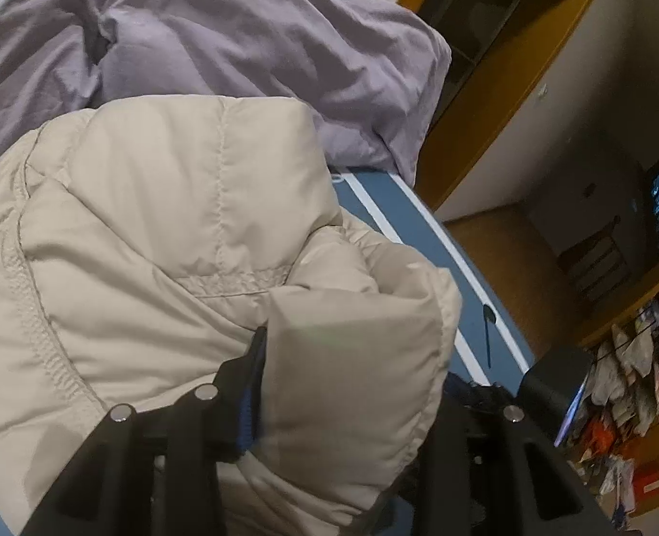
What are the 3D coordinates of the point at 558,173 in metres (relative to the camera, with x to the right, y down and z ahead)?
(2.771, -1.122, 2.608)

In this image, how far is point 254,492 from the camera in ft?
0.236

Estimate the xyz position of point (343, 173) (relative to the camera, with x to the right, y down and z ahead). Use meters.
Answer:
(0.025, -0.165, 0.497)

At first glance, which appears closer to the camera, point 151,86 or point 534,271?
point 151,86

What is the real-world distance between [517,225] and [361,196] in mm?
3088

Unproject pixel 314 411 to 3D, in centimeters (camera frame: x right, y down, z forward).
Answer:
(-0.4, 3.7, 6.9)

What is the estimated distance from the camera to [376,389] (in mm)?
67

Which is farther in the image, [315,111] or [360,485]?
[315,111]

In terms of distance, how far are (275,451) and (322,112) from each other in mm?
419

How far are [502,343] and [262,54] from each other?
540 mm

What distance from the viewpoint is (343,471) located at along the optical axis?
6.7cm

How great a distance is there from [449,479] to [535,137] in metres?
2.125

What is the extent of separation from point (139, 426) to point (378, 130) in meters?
0.513

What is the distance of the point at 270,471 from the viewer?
0.242 ft

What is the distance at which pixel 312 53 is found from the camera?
0.299 metres

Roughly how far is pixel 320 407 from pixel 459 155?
1486mm

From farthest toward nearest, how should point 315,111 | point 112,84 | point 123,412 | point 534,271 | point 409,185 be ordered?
point 534,271
point 409,185
point 315,111
point 112,84
point 123,412

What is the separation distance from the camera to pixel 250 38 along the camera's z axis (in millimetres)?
243

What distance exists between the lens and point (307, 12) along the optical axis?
0.260 meters

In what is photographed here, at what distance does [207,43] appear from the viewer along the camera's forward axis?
22.8 centimetres

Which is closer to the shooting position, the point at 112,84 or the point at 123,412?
the point at 123,412

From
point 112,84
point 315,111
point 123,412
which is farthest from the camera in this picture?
point 315,111

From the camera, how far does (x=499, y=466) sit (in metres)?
0.054
